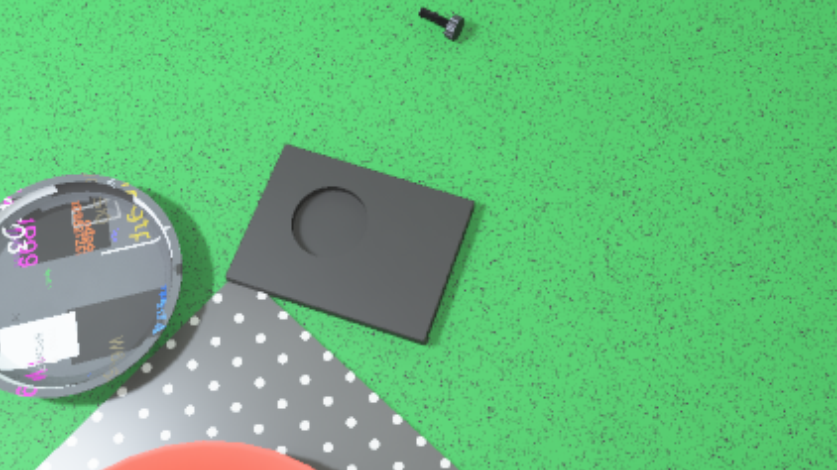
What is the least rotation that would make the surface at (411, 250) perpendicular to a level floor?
approximately 90 deg

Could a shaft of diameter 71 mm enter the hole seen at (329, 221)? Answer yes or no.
no

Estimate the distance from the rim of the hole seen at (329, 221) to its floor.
approximately 6 mm

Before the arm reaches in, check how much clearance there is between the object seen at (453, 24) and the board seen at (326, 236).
approximately 87 mm

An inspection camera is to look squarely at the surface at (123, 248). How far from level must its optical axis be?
approximately 90 deg

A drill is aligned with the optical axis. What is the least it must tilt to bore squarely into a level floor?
approximately 20 deg

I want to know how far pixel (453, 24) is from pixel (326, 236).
approximately 136 mm

